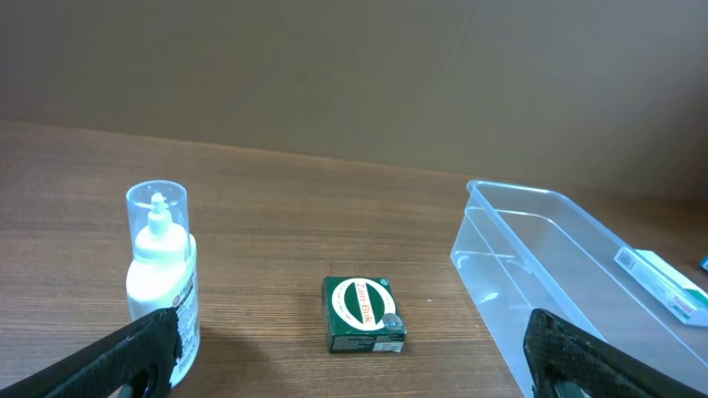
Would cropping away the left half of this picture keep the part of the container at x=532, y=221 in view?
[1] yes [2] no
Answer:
[1] yes
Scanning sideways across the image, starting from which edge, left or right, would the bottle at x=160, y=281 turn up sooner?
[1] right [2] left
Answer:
[2] left
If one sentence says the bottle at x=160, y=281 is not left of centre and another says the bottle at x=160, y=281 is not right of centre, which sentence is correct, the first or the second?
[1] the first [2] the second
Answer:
[2] the second
